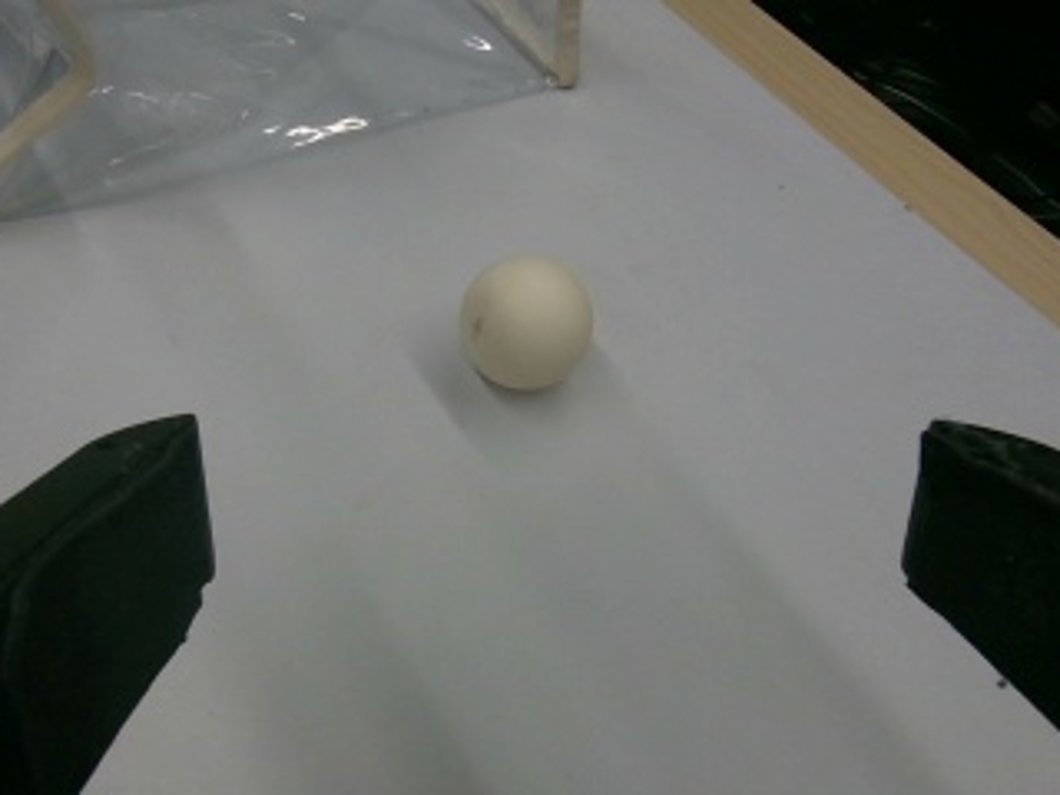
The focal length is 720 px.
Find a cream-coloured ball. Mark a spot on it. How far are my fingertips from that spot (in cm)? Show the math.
Where the fingertips would meet: at (552, 438), depth: about 11.2 cm
Cream-coloured ball: at (528, 309), depth: about 19.7 cm
Ahead = object depth - fingertip depth = 19.7 - 11.2 = 8.5 cm
Right of the fingertips: about 0.0 cm
Down from the fingertips: about -3.0 cm
Straight-line distance = sqrt(ahead^2 + right^2 + down^2) = sqrt(8.5^2 + 0.0^2 + (-3.0)^2) = 9.0 cm
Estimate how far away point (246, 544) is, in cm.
18.4
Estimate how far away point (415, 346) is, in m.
0.228
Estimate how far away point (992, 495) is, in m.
0.076
